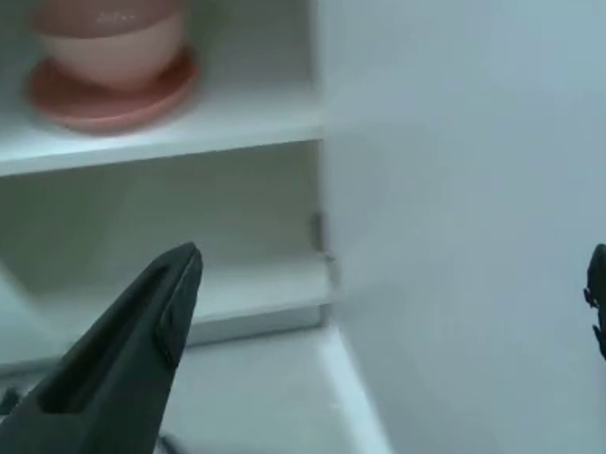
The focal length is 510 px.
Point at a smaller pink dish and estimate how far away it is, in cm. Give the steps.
Position in the image: (90, 108)
Edge pixels: (31, 100), (191, 88)
Apparent size = √((191 - 31)² + (100 - 88)²) = 160 px
Actual size ≈ 15.1 cm
Depth = focal length · actual size / apparent size = 510 · 15.1 / 160 = 48.1 cm
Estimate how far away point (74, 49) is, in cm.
45.1
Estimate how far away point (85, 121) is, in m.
0.477
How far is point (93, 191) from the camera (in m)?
0.811
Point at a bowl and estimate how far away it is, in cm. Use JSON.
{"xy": [104, 22], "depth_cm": 53.1}
